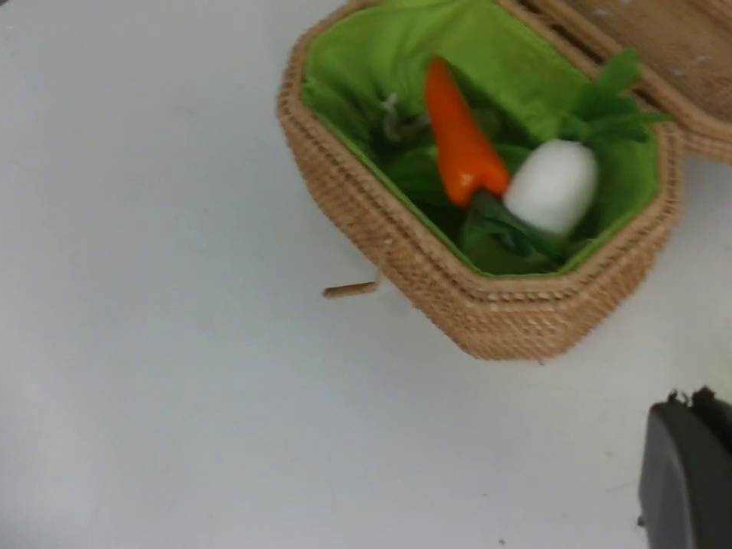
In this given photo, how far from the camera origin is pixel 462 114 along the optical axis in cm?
49.1

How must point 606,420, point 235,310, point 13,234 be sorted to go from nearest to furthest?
point 606,420 → point 235,310 → point 13,234

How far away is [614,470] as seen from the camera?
0.449 meters

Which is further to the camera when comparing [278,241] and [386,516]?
[278,241]

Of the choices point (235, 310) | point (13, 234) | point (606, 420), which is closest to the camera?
point (606, 420)

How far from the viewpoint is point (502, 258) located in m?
0.449

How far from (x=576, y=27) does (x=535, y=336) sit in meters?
0.216

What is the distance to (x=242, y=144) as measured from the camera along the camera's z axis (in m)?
0.617

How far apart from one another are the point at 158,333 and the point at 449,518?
10.54 inches

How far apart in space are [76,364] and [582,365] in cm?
38.9

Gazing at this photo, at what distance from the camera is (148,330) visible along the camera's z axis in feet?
1.842

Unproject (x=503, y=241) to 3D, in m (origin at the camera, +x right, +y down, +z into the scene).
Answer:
(0.090, -0.022, 0.446)

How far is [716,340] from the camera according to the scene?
0.468m

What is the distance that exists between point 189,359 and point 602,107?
1.149 ft

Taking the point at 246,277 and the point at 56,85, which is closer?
the point at 246,277

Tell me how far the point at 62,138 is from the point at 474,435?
463mm

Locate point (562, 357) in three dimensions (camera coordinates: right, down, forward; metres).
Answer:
(0.140, 0.059, 0.484)

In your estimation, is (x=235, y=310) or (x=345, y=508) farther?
(x=235, y=310)

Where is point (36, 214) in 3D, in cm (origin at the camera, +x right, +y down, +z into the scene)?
(-28.7, -5.2, 63.3)

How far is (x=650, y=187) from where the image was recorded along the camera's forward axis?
384mm

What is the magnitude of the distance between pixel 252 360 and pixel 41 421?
169 millimetres

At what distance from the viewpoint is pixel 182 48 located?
0.677 meters

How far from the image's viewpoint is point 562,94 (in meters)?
0.452
